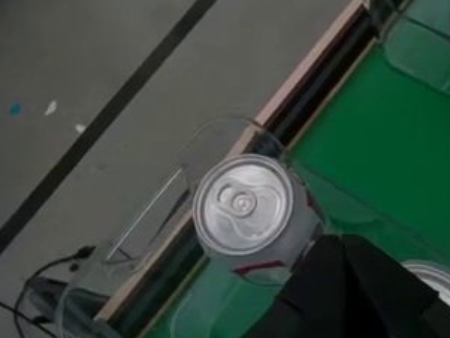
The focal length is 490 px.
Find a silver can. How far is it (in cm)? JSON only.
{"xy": [259, 225], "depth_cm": 23.0}
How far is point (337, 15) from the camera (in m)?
1.526
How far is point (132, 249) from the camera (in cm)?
38.1
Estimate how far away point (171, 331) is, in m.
0.363
